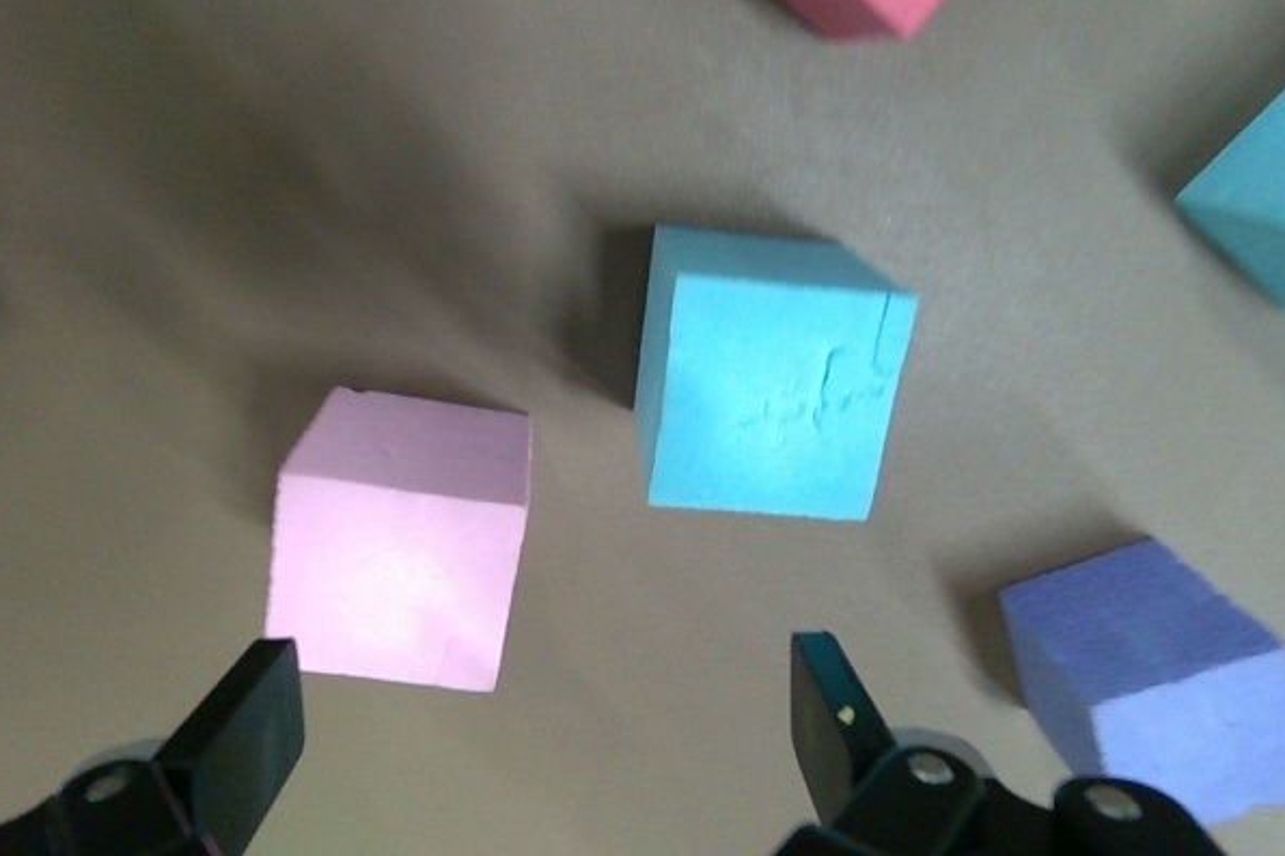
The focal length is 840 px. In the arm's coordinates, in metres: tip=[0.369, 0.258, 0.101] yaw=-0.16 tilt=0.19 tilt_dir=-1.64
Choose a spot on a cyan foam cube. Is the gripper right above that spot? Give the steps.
Cyan foam cube: pixel (777, 337)
Spot straight below the gripper: (558, 425)
Error right in the picture ≈ 0.055 m
Error up in the picture ≈ 0.045 m
Picture right, in the arm's axes = (cos(yaw), sin(yaw)) = (cos(-0.16), sin(-0.16)) = (0.987, -0.159)
Picture up, in the arm's axes = (-sin(yaw), cos(yaw)) = (0.159, 0.987)
Move = error right × picture right + error up × picture up = 0.055 × (0.987, -0.159) + 0.045 × (0.159, 0.987) = (0.061, 0.036) m
New position = tip + move = (0.369, 0.258) + (0.061, 0.036) = (0.430, 0.294) m
Length of the move = √(0.061² + 0.036²) = 0.071 m
Lined up (within 0.02 m)? 0.071 ≥ 0.02, so no
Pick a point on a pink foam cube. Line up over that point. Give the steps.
Pink foam cube: pixel (404, 494)
Spot straight below the gripper: (558, 425)
Error right in the picture ≈ -0.037 m
Error up in the picture ≈ 0.006 m, ignoring height (the point only appears below the landing spot because of the viewpoint)
Picture right, in the arm's axes = (cos(yaw), sin(yaw)) = (cos(-0.16), sin(-0.16)) = (0.987, -0.159)
Picture up, in the arm's axes = (-sin(yaw), cos(yaw)) = (0.159, 0.987)
Move = error right × picture right + error up × picture up = -0.037 × (0.987, -0.159) + 0.006 × (0.159, 0.987) = (-0.036, 0.012) m
New position = tip + move = (0.369, 0.258) + (-0.036, 0.012) = (0.333, 0.270) m
Length of the move = √((-0.036)² + 0.012²) = 0.038 m
Lined up to begin with (within 0.02 m)? 0.038 ≥ 0.02, so no
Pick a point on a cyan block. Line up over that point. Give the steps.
Cyan block: pixel (1236, 197)
Spot straight below the gripper: (558, 425)
Error right in the picture ≈ 0.193 m
Error up in the picture ≈ 0.072 m
Picture right, in the arm's axes = (cos(yaw), sin(yaw)) = (cos(-0.16), sin(-0.16)) = (0.987, -0.159)
Picture up, in the arm's axes = (-sin(yaw), cos(yaw)) = (0.159, 0.987)
Move = error right × picture right + error up × picture up = 0.193 × (0.987, -0.159) + 0.072 × (0.159, 0.987) = (0.202, 0.040) m
New position = tip + move = (0.369, 0.258) + (0.202, 0.040) = (0.571, 0.298) m
Length of the move = √(0.202² + 0.040²) = 0.206 m
Lined up to begin with (within 0.02 m)? 0.206 ≥ 0.02, so no
